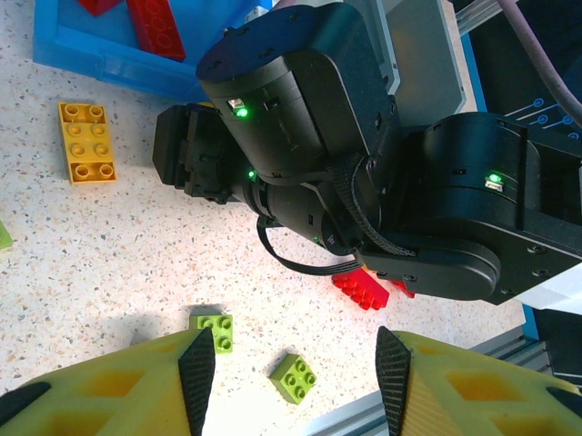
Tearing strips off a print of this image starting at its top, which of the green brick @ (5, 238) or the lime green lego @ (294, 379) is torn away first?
the green brick
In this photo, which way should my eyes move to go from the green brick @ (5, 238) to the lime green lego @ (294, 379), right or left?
right
